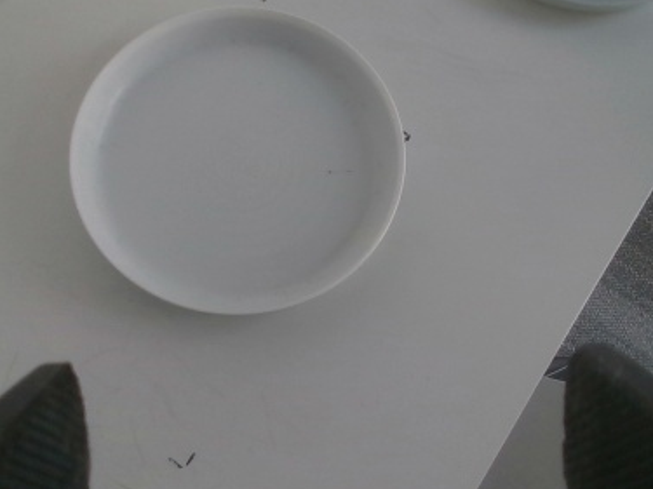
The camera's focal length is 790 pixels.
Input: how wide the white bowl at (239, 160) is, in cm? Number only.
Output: 17.7
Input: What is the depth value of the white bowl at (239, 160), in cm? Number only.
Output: 43.0
